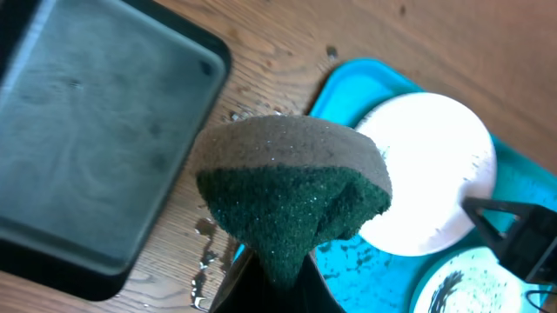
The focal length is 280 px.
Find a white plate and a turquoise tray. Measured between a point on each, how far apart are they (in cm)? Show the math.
White plate: at (430, 136), depth ≈ 32.5 cm
Turquoise tray: at (372, 277), depth ≈ 34.6 cm
Offset across the image ≈ 18.3 cm
Depth offset = 34.6 − 32.5 = 2.1 cm
Total distance = √(offset across the image² + depth offset²) = √(18.3² + 2.1²) = 18.4 cm
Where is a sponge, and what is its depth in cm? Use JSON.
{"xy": [292, 176], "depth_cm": 6.4}
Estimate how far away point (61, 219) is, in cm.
27.5
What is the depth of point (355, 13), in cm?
31.2
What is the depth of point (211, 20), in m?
0.29
